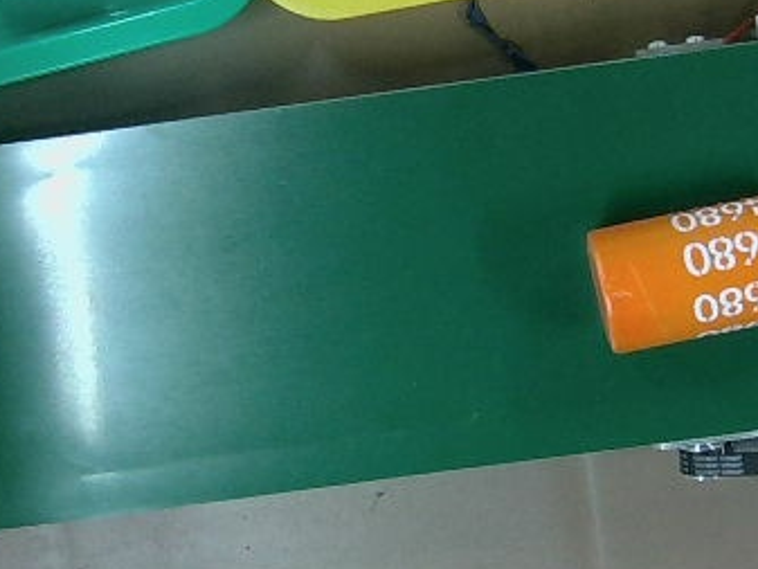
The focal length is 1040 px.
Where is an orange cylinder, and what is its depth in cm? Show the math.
Pixel: (738, 264)
Edges: (701, 207), (727, 332)
Size in the image = sqrt((727 - 701)^2 + (332 - 207)^2) = 128 px
Real size: about 4.7 cm
Distance = focal length * real size / size in the image = 1040 * 4.7 / 128 = 38.2 cm
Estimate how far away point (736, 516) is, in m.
0.490
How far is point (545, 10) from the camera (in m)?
0.455
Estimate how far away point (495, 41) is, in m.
0.457
